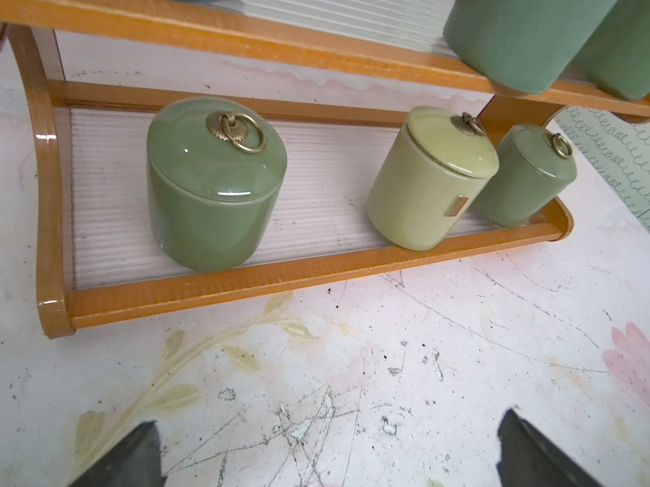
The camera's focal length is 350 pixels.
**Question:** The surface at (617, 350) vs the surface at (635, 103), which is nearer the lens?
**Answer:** surface at (635, 103)

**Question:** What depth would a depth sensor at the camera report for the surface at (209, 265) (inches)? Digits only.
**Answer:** 8.8

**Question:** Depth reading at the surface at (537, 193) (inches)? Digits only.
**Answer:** 13.2

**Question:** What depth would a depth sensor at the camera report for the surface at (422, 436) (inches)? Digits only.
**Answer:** 9.7

